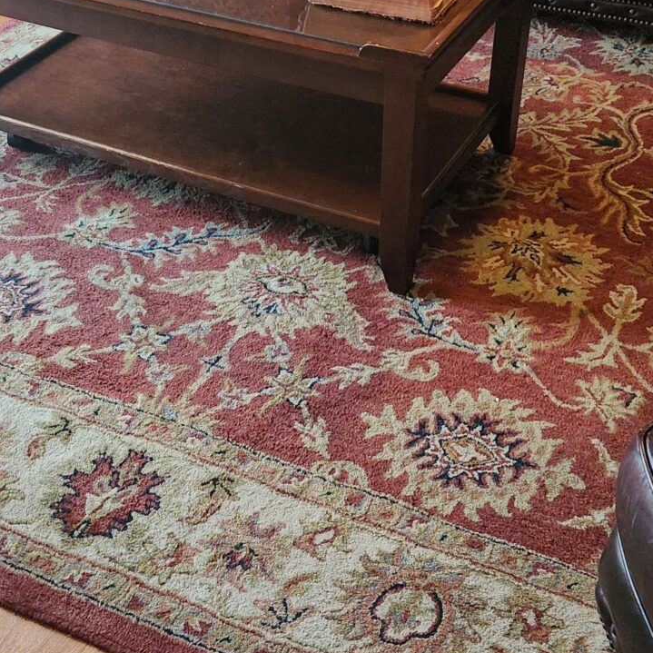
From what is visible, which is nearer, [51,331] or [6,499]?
[6,499]

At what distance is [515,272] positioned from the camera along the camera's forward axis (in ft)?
6.20

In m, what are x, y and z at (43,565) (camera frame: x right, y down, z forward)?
(-0.37, 0.31, 1.38)

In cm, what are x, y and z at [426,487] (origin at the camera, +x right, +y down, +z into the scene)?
(14, 22, 150)

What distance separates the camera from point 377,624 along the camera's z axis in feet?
4.33

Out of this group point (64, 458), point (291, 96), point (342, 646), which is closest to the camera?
point (342, 646)

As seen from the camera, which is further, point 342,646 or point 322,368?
point 322,368

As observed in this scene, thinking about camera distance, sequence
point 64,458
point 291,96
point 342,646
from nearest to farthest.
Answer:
1. point 342,646
2. point 64,458
3. point 291,96

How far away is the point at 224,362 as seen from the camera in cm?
170

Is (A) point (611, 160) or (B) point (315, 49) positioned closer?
(B) point (315, 49)

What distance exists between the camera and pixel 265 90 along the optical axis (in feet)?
6.98

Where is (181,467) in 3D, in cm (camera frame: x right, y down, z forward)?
(-21, 20, 152)

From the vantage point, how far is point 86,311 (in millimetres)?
1794

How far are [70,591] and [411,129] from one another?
83cm

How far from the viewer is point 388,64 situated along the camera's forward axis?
1.55m

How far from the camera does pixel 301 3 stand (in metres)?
1.69

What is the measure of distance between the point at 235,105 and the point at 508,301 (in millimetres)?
670

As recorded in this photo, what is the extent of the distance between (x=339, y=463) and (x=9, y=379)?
55 centimetres

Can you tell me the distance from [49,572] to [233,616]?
0.25 m

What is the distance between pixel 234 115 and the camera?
205 cm

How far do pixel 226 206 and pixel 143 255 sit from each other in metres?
0.21

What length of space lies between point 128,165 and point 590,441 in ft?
3.20

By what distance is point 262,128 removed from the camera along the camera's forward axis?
201 centimetres
